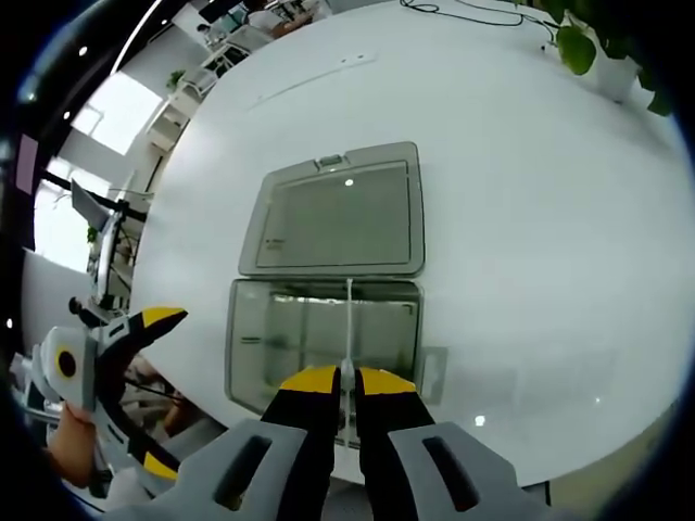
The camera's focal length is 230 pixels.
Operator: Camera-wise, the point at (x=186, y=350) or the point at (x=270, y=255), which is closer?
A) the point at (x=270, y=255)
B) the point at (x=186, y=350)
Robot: A) the point at (x=270, y=255)
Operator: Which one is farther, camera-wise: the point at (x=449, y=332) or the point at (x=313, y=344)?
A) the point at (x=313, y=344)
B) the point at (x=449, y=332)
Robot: A) the point at (x=313, y=344)
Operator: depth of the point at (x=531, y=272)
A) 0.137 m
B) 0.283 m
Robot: A) 0.137 m
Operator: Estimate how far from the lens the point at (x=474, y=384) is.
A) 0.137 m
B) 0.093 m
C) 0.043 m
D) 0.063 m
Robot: A) 0.137 m
